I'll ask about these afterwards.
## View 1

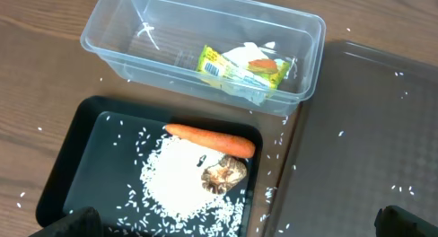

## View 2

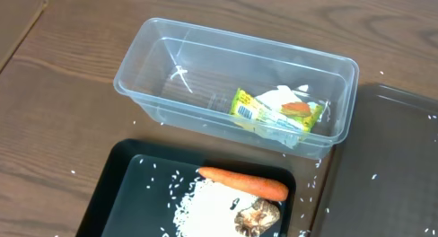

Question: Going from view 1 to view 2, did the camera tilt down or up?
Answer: Up.

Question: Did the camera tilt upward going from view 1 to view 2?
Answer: Yes.

